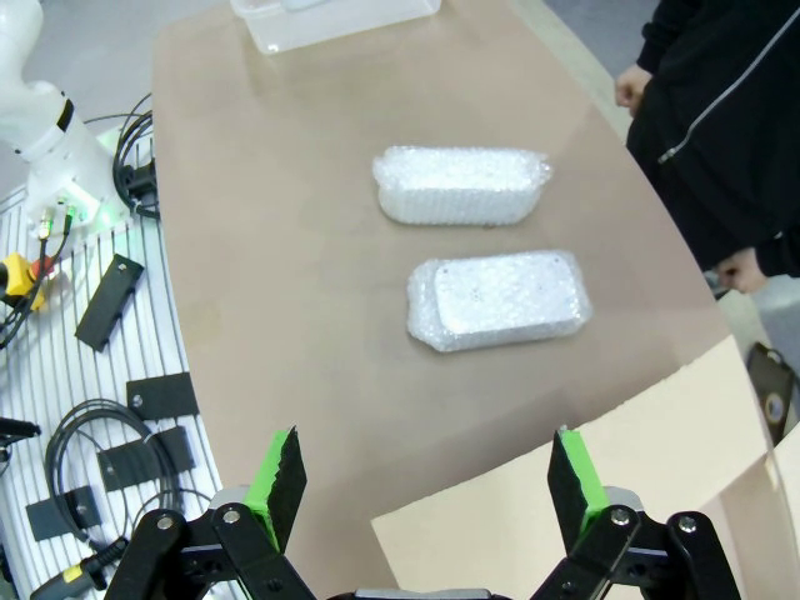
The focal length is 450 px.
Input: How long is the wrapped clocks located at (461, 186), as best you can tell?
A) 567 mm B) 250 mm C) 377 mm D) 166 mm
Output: D
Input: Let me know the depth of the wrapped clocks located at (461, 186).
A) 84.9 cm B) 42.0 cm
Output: B
